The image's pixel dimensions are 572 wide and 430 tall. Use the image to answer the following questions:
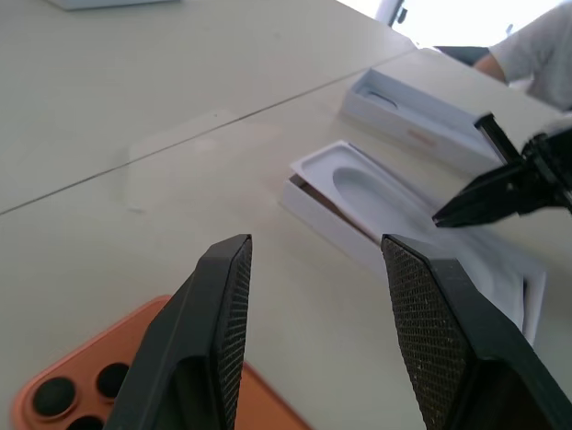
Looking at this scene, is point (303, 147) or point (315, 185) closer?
point (315, 185)

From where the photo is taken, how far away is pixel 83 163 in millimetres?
242

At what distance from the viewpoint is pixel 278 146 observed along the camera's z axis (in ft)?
1.045

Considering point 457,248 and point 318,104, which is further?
point 318,104

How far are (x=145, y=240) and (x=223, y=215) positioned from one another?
5.3 cm

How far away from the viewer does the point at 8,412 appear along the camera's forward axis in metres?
0.137

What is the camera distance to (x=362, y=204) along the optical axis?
0.279m

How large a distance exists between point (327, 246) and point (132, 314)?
13.1cm

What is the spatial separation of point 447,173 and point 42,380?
1.182 ft

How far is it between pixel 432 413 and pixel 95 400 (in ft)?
0.398

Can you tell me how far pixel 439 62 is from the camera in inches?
26.30

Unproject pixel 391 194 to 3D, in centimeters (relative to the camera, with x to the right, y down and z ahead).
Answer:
(8.4, -1.6, 28.9)

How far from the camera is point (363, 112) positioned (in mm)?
391

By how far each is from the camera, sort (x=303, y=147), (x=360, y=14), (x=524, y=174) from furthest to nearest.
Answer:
(x=360, y=14)
(x=303, y=147)
(x=524, y=174)

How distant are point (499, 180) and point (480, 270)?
6.4 centimetres

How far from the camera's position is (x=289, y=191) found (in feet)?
0.841

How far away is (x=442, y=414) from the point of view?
66mm

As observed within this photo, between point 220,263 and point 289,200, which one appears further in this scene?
point 289,200

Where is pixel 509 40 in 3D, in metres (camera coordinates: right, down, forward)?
(0.567, -0.443, 0.915)

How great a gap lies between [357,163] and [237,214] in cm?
11.1

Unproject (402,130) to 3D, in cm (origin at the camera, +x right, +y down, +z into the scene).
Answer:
(12.3, -8.9, 38.3)

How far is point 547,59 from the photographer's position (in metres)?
0.889

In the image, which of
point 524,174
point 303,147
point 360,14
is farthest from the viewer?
point 360,14
